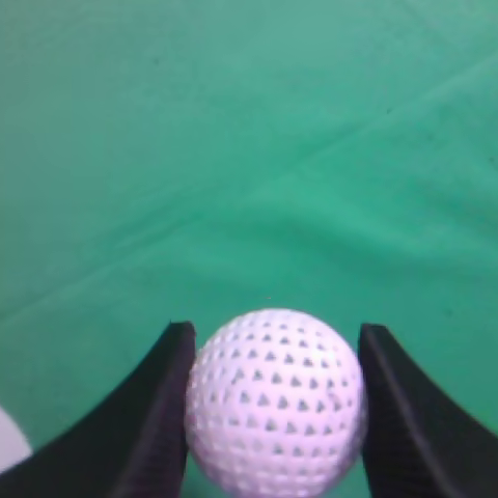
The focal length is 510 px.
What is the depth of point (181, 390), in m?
0.09
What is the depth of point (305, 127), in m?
0.20
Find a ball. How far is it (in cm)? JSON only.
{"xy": [276, 398], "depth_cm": 9.0}
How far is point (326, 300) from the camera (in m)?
0.21
